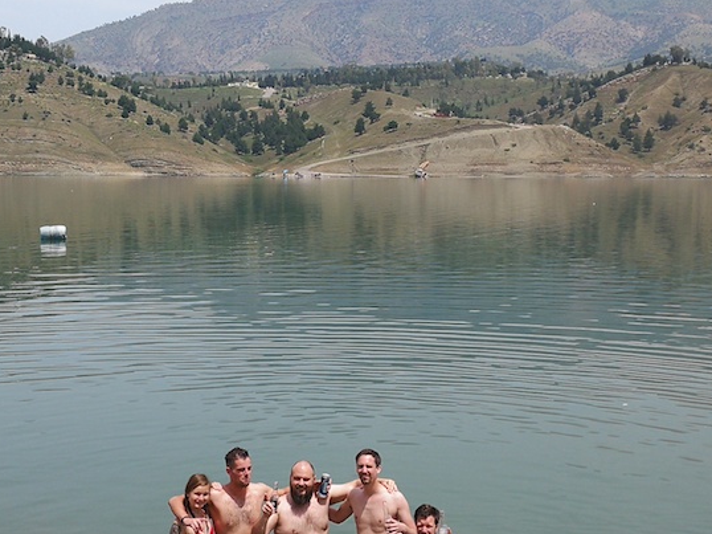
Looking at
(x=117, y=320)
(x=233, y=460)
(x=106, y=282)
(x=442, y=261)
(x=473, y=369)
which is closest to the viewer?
(x=233, y=460)

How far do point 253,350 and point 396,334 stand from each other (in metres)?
6.11

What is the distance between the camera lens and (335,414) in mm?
28701

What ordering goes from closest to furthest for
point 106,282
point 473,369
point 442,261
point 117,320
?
point 473,369 → point 117,320 → point 106,282 → point 442,261

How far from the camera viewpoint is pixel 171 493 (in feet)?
74.9

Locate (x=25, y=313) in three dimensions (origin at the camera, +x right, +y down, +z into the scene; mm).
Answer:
(-14263, 2001, 44854)

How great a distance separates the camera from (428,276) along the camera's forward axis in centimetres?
5736

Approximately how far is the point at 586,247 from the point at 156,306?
38.7m

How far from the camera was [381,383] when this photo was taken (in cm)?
3212

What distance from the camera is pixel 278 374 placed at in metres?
33.1

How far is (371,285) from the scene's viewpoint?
176 ft

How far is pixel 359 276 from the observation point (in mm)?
57356

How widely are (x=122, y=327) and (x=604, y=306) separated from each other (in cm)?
2134

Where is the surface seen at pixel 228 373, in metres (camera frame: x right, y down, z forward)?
(-4.09, 3.39, 33.37)

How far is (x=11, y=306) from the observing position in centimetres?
4676

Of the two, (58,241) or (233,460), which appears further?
(58,241)

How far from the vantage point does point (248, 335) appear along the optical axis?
130ft

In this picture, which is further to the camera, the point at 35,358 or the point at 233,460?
the point at 35,358

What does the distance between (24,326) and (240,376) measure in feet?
43.0

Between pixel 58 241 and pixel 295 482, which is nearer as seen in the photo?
pixel 295 482

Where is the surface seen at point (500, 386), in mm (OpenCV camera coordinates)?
(4411, 3635, 32069)

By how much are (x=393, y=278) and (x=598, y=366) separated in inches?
883

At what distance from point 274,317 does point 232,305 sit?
152 inches
